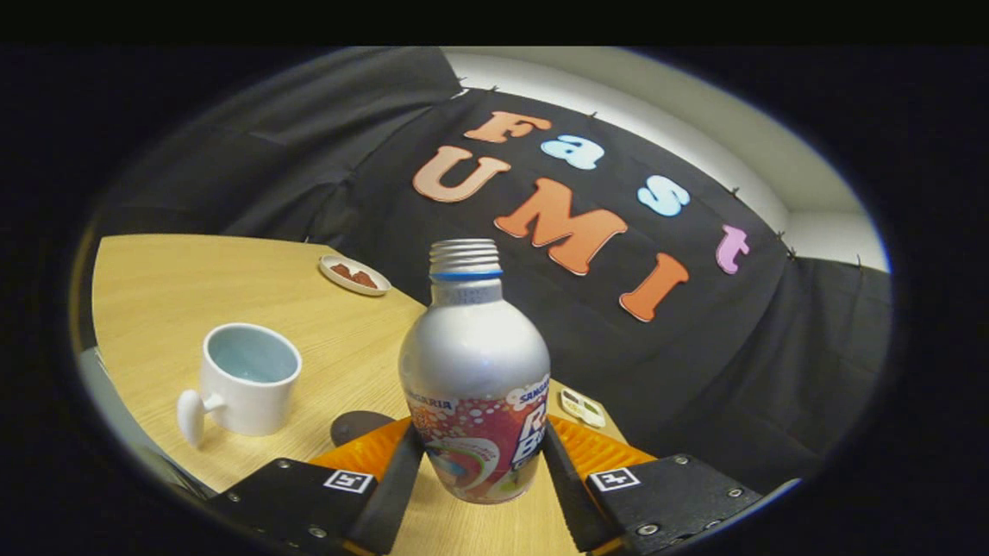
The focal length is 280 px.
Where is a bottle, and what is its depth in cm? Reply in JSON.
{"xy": [476, 379], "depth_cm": 9.6}
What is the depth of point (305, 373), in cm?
29.9
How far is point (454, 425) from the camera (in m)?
0.103
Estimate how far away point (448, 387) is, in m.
0.097
